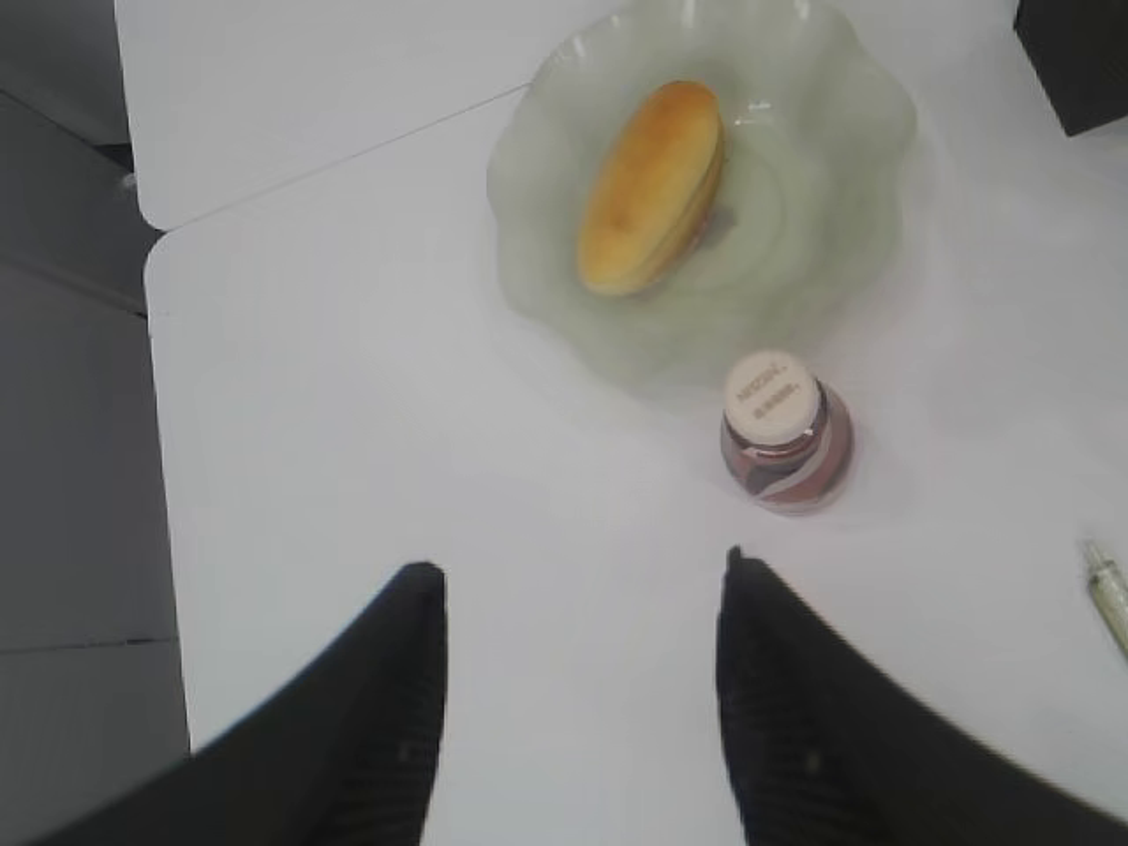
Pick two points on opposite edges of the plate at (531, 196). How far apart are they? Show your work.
True size ≈ 21.0 cm
Opposite edges: (489, 193), (899, 193)
Size in the image = 899 − 489 = 410 px
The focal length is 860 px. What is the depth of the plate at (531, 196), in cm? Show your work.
Depth = focal length × true size / size in the image = 860 × 21.0 / 410 = 44.0 cm
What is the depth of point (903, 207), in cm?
46.1
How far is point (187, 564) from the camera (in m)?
0.550
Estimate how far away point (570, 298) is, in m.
0.464
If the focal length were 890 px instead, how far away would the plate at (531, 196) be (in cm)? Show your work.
Depth = focal length × true size / size in the image = 890 × 21.0 / 410 = 45.6 cm
